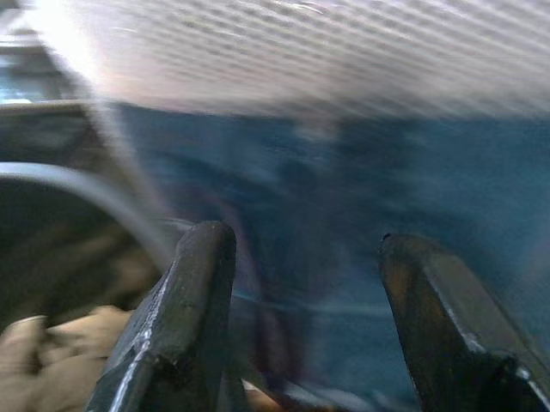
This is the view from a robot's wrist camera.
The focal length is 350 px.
<question>Which has the larger depth value, point column 63, row 57 or point column 437, row 127?</question>
<answer>point column 63, row 57</answer>
<question>Which has the larger depth value, point column 321, row 348 or point column 71, row 372?</question>
<answer>point column 321, row 348</answer>
<question>distance from point column 353, row 165 to point column 71, row 372? A rough figure will do.</question>
<answer>23 centimeters</answer>
<question>What's the length of the vector from point column 171, row 118 to point column 437, row 127? A rough figure will do.</question>
<answer>16 centimeters</answer>
<question>What's the range from the camera to point column 353, row 165? A rough figure will do.</question>
<answer>22 centimeters</answer>
<question>What distance separates point column 171, row 118 from the camera? A rough figure will do.</question>
<answer>22 centimeters</answer>
<question>Along the viewing direction, how far away is point column 514, row 136? A rough figure will do.</question>
<answer>19 centimeters</answer>
<question>Give the 3D distance separating point column 321, row 348 and point column 63, row 57. A rough figure will do.</question>
<answer>34 centimeters</answer>
